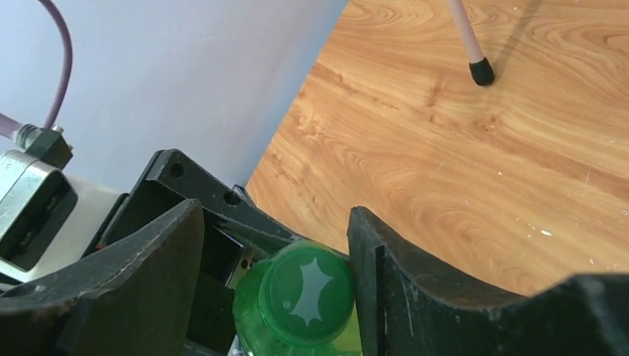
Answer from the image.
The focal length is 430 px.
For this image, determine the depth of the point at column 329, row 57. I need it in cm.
73cm
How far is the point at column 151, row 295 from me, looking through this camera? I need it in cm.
9cm
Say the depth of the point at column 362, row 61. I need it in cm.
65cm
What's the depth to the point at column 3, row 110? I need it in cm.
63cm
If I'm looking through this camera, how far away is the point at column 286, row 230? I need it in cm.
23cm
